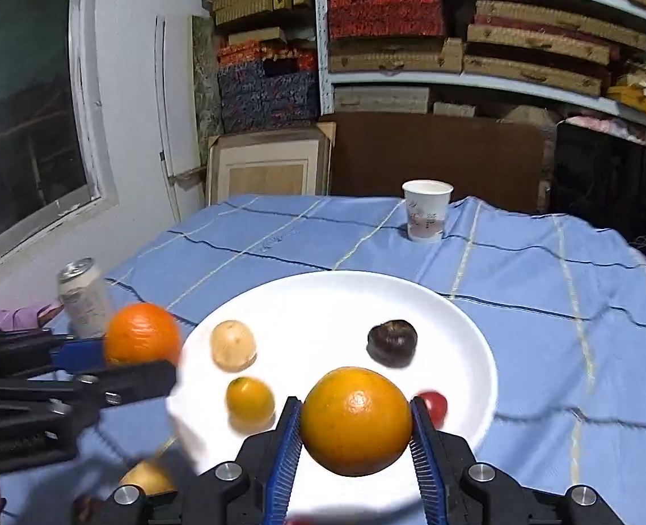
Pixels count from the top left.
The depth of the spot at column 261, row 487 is 70 mm.
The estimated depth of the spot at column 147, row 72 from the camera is 1261 mm.
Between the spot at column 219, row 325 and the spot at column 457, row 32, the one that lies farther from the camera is the spot at column 457, row 32.
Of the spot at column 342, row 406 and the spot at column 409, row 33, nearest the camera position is the spot at column 342, row 406.
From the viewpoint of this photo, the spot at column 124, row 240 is 1374 mm away.
